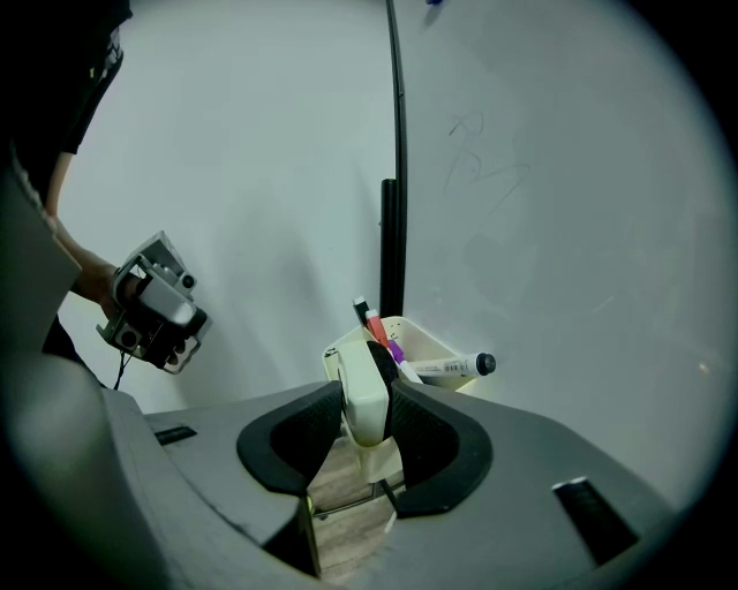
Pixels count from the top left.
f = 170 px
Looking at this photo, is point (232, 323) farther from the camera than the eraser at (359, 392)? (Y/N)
Y
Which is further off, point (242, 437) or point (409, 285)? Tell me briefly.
Looking at point (242, 437) and point (409, 285), the one further back is point (409, 285).
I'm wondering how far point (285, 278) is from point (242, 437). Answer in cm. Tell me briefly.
The real-world distance between point (242, 437) and point (285, 278) is approximately 58.1cm.
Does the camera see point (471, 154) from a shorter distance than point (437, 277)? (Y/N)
Y
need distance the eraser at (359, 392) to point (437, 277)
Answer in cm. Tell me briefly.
The real-world distance between the eraser at (359, 392) and point (437, 277) is approximately 11.3cm.
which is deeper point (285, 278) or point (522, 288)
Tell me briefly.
Of point (285, 278) and point (522, 288), the camera is farther from point (285, 278).
